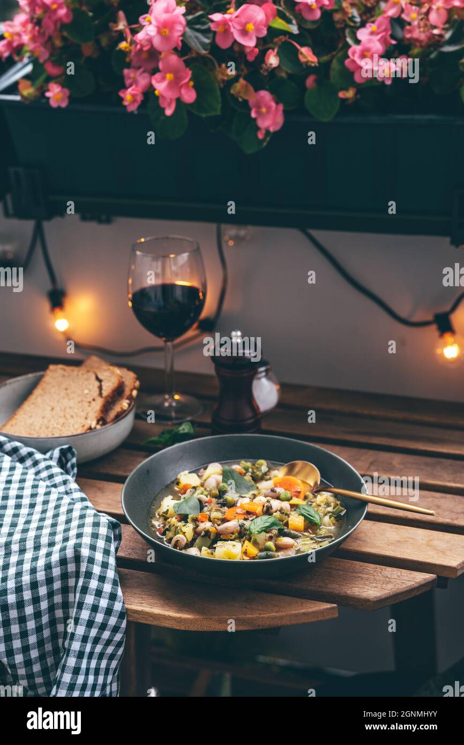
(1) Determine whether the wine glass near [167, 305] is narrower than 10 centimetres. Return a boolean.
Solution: true
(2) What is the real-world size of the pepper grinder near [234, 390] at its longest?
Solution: approx. 11 centimetres
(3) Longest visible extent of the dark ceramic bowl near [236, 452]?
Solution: approx. 24 centimetres
